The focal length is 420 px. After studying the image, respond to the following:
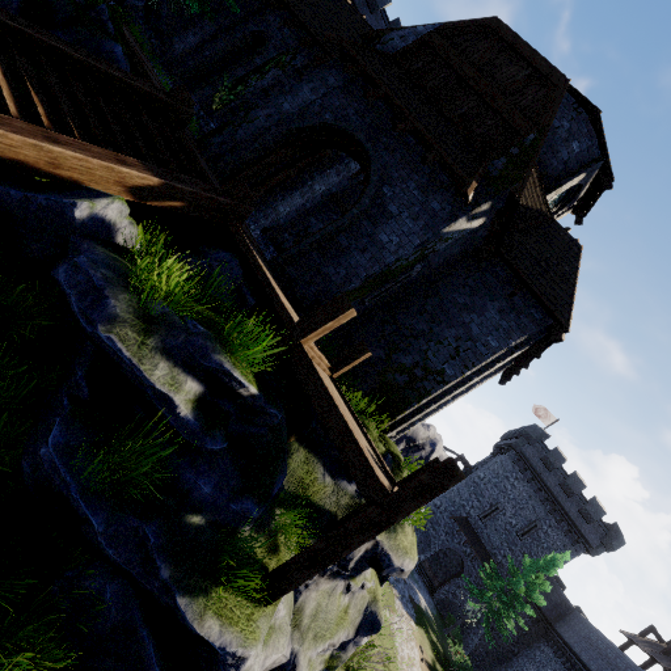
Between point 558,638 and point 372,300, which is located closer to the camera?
point 372,300

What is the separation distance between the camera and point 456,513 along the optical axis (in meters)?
40.1

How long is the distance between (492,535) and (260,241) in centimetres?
3478

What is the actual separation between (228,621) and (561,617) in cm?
4470

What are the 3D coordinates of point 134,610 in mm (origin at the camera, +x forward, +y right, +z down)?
(4923, -2263, 3082)

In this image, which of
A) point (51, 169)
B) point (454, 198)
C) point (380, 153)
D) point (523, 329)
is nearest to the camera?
point (51, 169)

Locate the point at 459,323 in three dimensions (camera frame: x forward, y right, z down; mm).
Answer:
(12184, 3630, -390)

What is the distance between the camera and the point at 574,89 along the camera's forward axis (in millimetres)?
13678

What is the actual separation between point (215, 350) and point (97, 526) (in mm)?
2185

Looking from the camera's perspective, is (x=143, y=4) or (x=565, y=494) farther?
(x=565, y=494)

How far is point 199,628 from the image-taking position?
4942 millimetres

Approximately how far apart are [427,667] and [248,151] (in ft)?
82.8

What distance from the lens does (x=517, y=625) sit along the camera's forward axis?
129ft

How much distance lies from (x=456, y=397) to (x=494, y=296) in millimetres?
5069

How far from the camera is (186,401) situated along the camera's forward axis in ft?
17.0

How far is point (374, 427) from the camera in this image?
10.9m

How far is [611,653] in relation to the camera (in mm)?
30325

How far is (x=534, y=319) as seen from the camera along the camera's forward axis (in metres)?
11.9

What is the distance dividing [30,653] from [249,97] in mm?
16973

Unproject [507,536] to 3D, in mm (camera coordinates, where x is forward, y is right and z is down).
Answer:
(38829, 15756, 18249)

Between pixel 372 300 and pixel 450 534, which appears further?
pixel 450 534

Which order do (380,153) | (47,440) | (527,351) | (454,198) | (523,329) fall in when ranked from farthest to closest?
(527,351)
(523,329)
(380,153)
(454,198)
(47,440)

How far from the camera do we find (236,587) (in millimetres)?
5510
